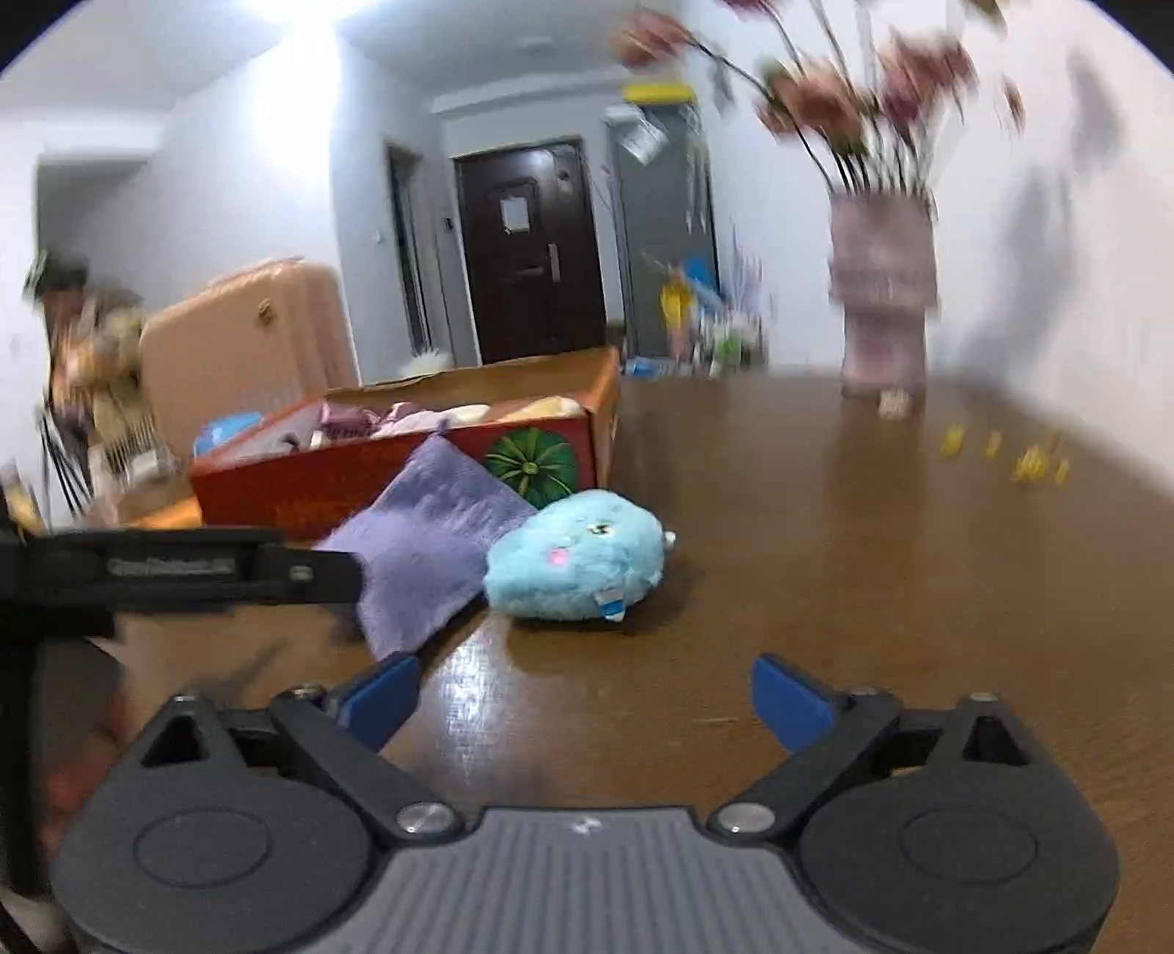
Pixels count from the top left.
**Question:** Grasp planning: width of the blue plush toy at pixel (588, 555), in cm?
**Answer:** That'd be about 7.8 centimeters.

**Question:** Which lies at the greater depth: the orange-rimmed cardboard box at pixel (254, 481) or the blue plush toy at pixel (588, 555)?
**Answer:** The more distant is the orange-rimmed cardboard box.

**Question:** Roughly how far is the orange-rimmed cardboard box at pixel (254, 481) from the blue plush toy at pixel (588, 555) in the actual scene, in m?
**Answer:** approx 0.249 meters

